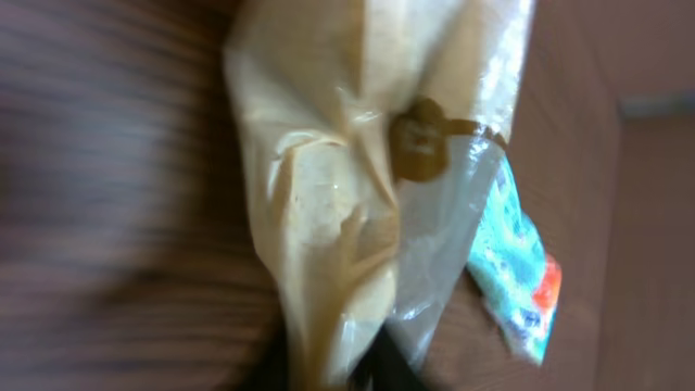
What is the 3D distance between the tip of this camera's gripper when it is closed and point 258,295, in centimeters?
7.2

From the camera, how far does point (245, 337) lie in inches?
5.98

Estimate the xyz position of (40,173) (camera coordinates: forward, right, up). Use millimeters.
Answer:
(103, -89, 6)

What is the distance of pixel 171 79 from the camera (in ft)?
0.414

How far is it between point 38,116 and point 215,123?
0.053 meters

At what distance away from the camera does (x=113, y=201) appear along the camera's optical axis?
0.116 meters

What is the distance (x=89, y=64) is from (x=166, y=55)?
0.024 metres

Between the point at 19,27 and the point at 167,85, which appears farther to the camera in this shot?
the point at 167,85

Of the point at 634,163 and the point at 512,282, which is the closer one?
the point at 512,282

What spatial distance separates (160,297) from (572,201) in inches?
21.15

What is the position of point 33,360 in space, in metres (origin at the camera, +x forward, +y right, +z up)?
(0.103, -0.092, -0.049)

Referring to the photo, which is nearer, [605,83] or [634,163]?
[605,83]

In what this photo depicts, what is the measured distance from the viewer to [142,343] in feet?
0.405

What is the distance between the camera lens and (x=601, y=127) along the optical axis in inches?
23.23

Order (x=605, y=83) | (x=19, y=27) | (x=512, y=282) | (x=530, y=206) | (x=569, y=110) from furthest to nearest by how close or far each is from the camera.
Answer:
(x=605, y=83) > (x=569, y=110) > (x=530, y=206) > (x=512, y=282) > (x=19, y=27)

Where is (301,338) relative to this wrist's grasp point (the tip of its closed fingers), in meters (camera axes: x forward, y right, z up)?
(-0.022, -0.009, 0.005)

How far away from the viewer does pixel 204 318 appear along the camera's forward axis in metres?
0.139

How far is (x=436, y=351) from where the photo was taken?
0.851 feet

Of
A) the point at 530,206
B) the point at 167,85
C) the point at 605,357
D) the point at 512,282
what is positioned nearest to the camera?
the point at 167,85

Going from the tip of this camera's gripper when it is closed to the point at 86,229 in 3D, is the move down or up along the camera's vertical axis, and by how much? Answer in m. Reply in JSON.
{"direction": "up", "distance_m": 0.024}

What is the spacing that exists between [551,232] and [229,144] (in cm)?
42.8

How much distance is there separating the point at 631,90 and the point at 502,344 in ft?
1.843

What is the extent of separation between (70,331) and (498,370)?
0.357m

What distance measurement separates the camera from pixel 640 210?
0.651m

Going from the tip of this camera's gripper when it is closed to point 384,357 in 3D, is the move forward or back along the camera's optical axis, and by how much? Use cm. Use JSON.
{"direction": "back", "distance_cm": 3.1}

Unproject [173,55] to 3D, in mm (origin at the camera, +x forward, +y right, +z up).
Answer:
(126, -62, 50)

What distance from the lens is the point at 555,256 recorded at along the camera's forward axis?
45.2 centimetres
